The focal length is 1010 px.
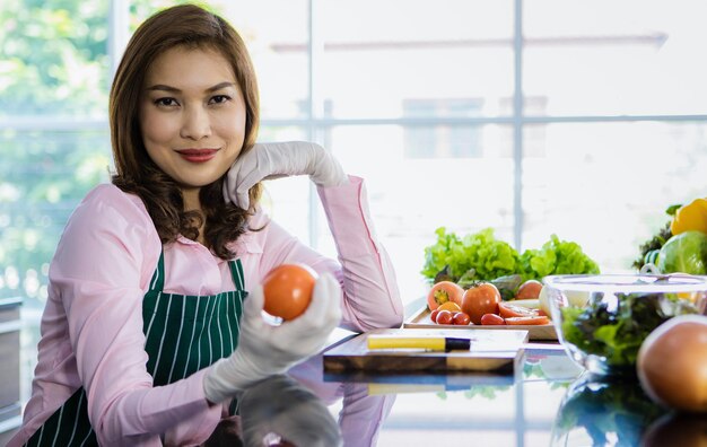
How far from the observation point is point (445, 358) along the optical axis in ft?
4.92

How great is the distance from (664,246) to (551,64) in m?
3.87

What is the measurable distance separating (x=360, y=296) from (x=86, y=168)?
190 inches

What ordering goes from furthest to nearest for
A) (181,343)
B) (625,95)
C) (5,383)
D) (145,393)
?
(625,95)
(5,383)
(181,343)
(145,393)

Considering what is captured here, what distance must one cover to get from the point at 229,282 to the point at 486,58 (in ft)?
14.8

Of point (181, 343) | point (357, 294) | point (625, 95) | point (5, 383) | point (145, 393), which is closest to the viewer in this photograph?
point (145, 393)

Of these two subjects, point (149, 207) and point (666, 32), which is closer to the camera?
point (149, 207)

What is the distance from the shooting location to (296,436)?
0.99m

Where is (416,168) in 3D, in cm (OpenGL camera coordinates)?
(38, 33, -616)

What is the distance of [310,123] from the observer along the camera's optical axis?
609 centimetres

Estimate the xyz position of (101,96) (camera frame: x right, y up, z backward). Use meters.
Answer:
(-1.61, 0.81, -6.46)

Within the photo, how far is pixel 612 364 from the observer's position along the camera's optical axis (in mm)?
1309

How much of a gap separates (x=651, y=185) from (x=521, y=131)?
2.74 ft

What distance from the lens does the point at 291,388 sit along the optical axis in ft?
4.32

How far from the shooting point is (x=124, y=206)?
5.32ft

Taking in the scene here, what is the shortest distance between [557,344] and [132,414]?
911mm

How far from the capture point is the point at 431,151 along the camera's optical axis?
6121mm

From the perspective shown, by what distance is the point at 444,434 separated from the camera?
41.3 inches

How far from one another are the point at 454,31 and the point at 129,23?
2.08m

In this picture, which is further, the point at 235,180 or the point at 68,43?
the point at 68,43

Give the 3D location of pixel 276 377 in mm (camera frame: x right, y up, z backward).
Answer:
(-108, -215, -1413)

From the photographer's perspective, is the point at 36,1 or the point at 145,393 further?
the point at 36,1

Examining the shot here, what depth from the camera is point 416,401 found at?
125 centimetres
